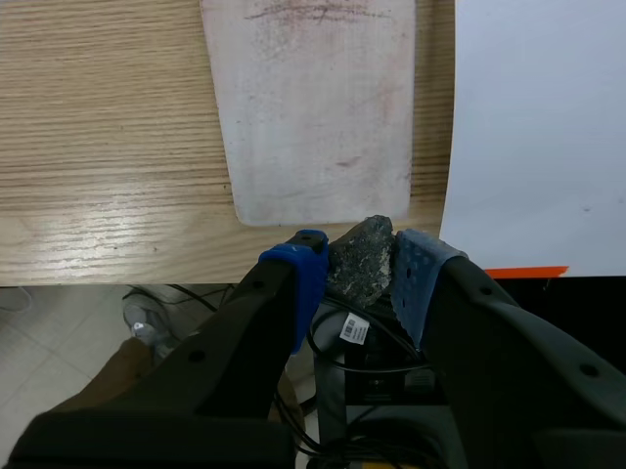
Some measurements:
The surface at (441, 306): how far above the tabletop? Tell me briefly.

It's 4.8 cm up.

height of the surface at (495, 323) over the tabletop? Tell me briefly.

Its height is 7.0 cm.

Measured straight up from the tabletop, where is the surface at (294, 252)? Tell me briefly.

Its height is 3.8 cm.

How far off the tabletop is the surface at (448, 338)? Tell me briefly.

It's 5.5 cm up.

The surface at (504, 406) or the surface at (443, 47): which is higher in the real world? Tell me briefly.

The surface at (504, 406) is higher.

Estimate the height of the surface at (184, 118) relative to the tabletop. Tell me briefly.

Its height is 0.0 cm.

